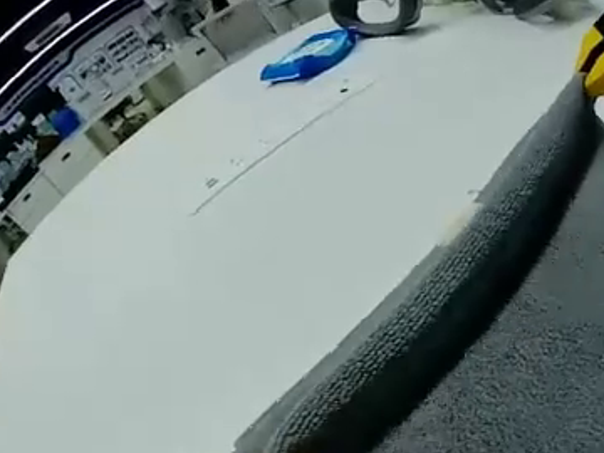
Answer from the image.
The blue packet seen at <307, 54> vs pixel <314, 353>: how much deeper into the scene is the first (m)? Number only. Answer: 0.363
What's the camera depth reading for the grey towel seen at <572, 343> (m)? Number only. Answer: 0.117
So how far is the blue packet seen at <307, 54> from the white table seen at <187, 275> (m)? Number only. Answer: 0.434
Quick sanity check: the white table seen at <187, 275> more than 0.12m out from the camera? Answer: Yes.
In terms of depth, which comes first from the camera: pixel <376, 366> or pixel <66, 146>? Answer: pixel <376, 366>
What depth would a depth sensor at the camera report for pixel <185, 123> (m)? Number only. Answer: 0.640
